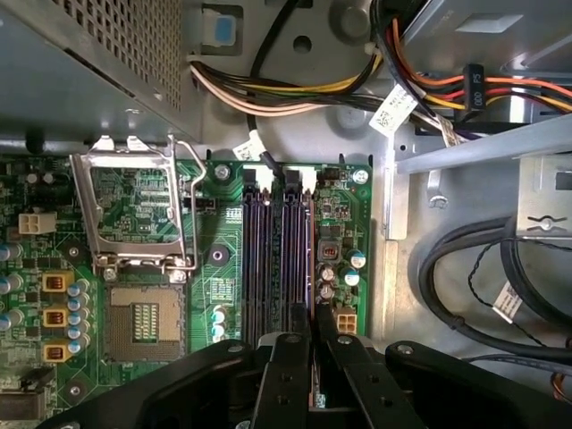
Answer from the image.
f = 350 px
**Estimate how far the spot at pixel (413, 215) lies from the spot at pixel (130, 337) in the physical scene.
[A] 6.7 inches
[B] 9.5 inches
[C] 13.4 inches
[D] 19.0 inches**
A

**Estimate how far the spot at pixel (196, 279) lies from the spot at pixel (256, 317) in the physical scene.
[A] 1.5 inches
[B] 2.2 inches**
A

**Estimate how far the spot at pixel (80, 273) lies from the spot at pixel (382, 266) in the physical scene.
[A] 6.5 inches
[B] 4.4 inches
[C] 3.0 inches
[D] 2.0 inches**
A

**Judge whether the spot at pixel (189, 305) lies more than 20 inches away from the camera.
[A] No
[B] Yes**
A

